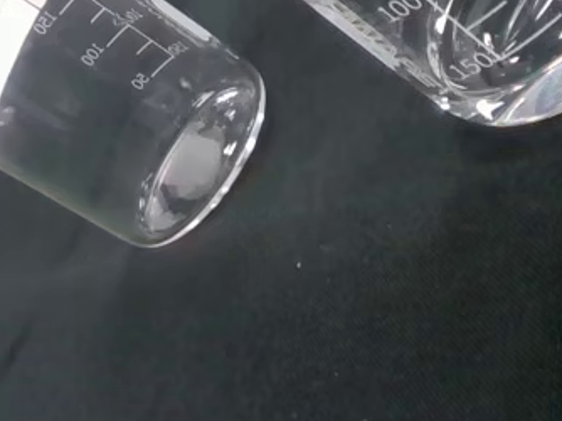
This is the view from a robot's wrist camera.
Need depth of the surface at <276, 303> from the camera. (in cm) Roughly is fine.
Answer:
22 cm.
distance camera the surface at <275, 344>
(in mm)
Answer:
Maybe 214 mm.
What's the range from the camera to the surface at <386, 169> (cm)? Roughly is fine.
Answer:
Somewhere near 21 cm.
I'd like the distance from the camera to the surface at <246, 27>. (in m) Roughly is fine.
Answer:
I'd estimate 0.32 m.
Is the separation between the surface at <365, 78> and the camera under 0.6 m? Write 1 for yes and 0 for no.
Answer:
1
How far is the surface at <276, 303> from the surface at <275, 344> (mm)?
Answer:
Best guess: 11 mm.
